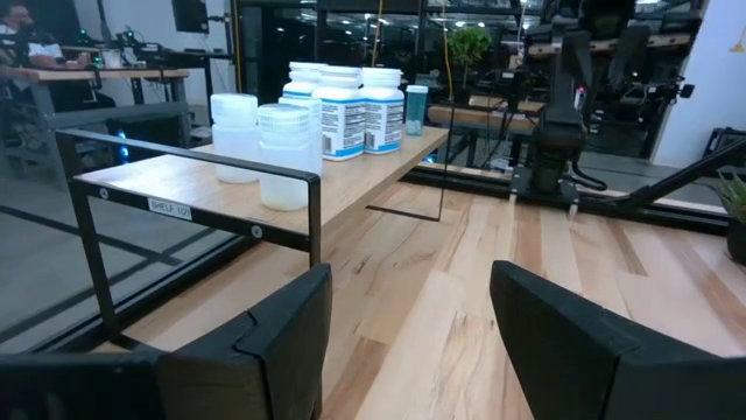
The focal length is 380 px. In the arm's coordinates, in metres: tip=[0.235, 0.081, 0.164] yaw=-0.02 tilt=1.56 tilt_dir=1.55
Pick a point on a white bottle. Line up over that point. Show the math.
White bottle: at (381, 93)
Going straight down, the gripper lands: below the picture
Error right in the picture ~ -0.009 m
Error up in the picture ~ 0.292 m
Picture right, in the arm's axes = (cos(yaw), sin(yaw)) = (cos(-0.02), sin(-0.02)) = (1.000, -0.020)
Picture up, in the arm's axes = (-sin(yaw), cos(yaw)) = (0.020, 1.000)
Move = error right * picture right + error up * picture up = -0.009 * (1.000, -0.020) + 0.292 * (0.020, 1.000) = (-0.003, 0.292) m
New position = tip + move = (0.235, 0.081) + (-0.003, 0.292) = (0.232, 0.373) m
Length of the move = sqrt((-0.003)**2 + 0.292**2) = 0.292 m
Already lined up (within 0.02 m)? 0.292 >= 0.02, so no
